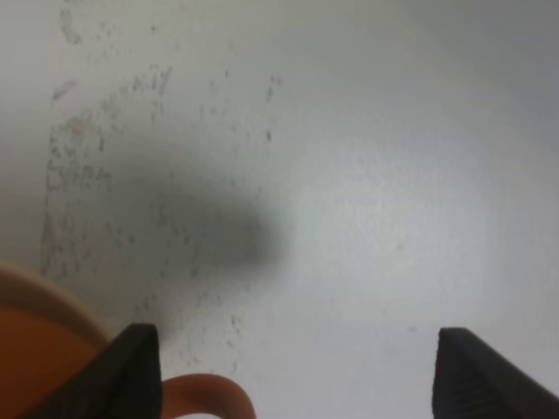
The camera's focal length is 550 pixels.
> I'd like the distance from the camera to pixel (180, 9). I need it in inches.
I'd say 5.8 in.
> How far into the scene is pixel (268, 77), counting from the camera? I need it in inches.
Roughly 6.1 in.
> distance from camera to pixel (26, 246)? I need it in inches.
The camera is 6.1 in from pixel (26, 246).
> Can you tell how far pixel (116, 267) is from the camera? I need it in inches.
I'd say 6.3 in.
